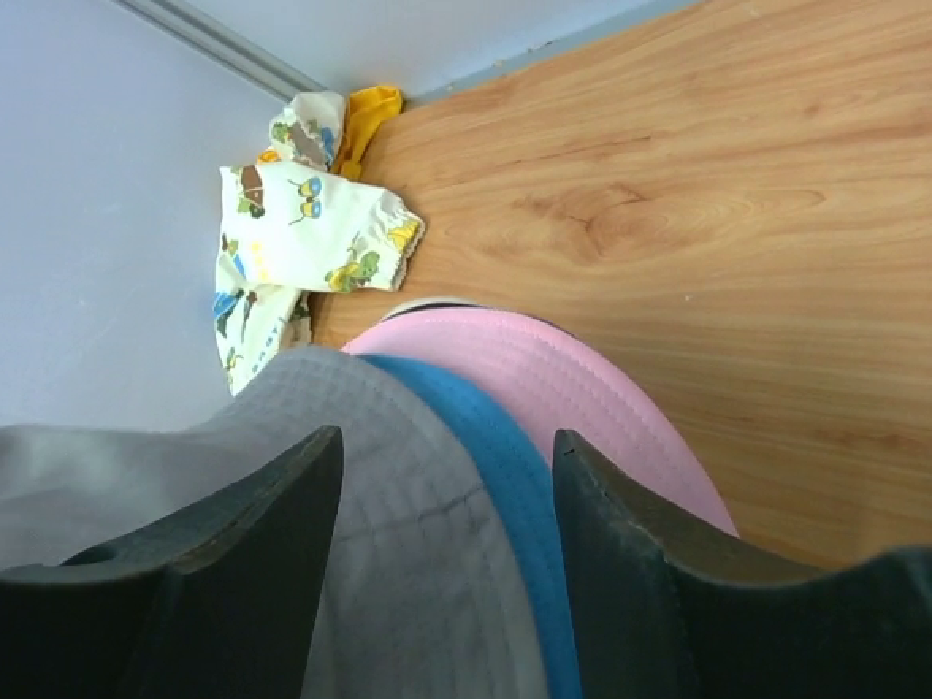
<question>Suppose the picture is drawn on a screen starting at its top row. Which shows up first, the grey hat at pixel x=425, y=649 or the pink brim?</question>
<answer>The pink brim</answer>
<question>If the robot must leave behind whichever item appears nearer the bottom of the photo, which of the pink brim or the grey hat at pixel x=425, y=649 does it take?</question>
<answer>The pink brim</answer>
